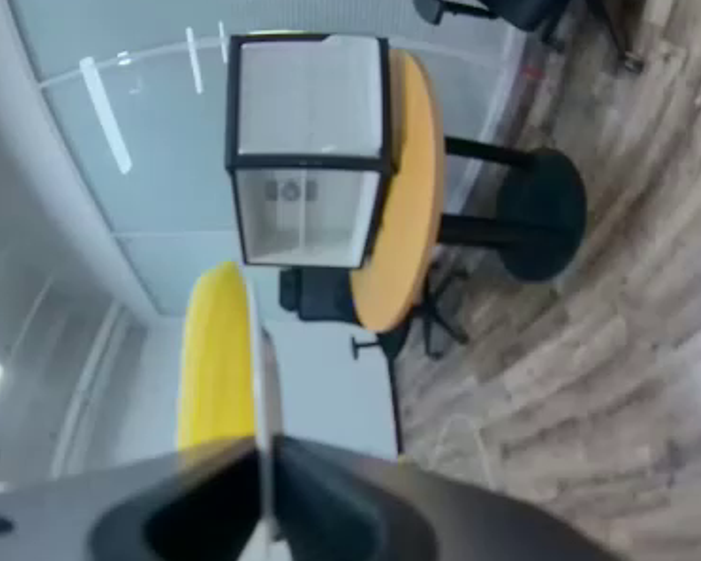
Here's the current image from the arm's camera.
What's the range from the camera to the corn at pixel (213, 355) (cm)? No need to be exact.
12 centimeters.
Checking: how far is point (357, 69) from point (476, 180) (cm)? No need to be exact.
112 centimeters.
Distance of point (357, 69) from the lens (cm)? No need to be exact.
70 centimeters.
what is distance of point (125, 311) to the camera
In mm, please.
2204 millimeters.
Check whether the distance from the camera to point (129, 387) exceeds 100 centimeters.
Yes.
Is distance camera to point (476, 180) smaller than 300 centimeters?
Yes.
